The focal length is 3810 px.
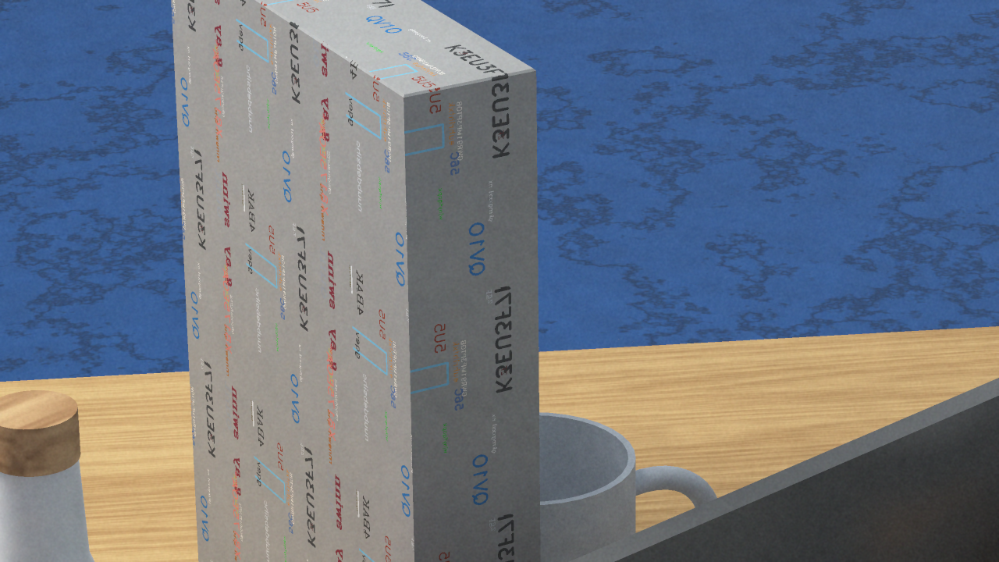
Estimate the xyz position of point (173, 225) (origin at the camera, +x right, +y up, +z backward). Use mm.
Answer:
(-348, 60, -4070)

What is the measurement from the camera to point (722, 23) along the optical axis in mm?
4638

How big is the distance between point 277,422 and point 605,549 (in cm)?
19.2

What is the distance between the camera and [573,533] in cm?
152.0

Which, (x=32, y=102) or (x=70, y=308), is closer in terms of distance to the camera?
(x=70, y=308)

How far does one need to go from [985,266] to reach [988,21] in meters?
0.761

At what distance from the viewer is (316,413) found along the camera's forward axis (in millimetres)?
1483

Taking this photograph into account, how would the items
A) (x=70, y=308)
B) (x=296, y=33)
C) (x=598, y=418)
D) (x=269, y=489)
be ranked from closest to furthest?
(x=296, y=33), (x=269, y=489), (x=598, y=418), (x=70, y=308)

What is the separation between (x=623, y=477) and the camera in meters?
1.533

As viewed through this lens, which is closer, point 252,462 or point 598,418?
point 252,462

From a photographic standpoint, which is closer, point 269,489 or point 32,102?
point 269,489

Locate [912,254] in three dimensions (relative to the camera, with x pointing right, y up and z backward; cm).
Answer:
(43.1, 2.7, -397.2)

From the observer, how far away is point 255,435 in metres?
1.543

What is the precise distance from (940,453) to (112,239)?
2621 millimetres

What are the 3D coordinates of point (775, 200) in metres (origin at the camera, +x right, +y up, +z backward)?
(0.298, 0.086, -4.113)

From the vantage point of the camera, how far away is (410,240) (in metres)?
1.378

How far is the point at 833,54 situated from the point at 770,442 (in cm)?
282.6

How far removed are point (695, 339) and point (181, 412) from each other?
2.030 meters

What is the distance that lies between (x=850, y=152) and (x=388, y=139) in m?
2.901

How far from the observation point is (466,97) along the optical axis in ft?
4.489

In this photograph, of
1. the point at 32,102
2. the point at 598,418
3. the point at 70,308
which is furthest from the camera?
the point at 32,102

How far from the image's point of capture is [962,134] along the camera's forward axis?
14.066 feet

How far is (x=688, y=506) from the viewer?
5.527ft
